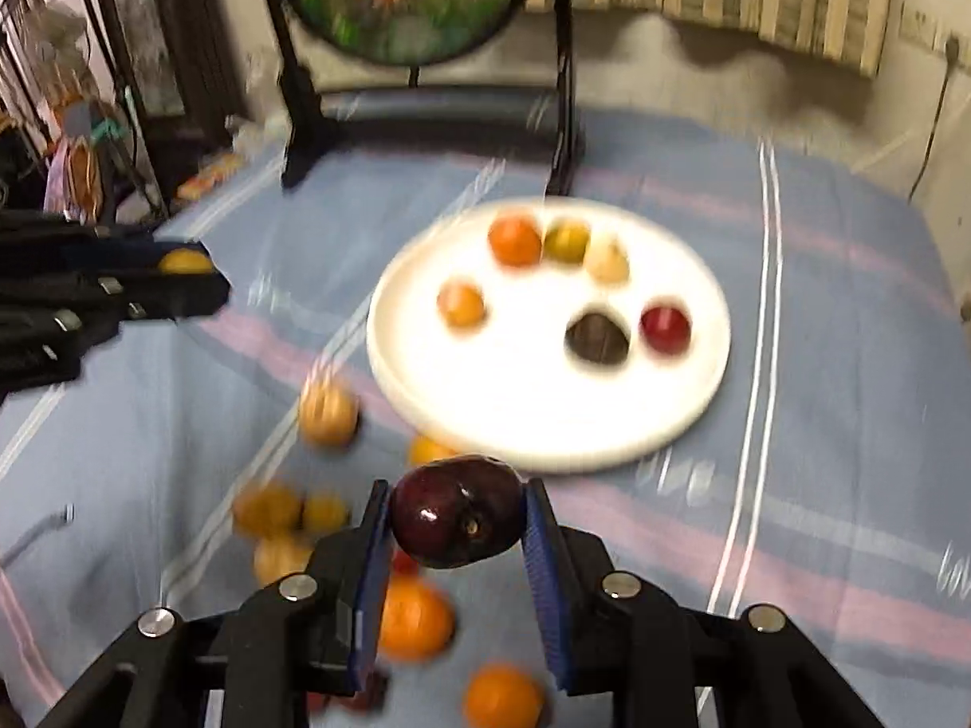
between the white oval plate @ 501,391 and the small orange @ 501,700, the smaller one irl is the small orange.
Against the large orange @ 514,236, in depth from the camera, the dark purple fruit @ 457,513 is closer.
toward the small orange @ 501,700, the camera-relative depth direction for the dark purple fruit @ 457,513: farther
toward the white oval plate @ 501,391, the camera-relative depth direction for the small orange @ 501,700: farther
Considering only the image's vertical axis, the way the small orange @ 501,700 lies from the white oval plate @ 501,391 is down.
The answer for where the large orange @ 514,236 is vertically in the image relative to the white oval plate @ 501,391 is up.
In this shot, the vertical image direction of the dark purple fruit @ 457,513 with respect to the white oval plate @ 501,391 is down.
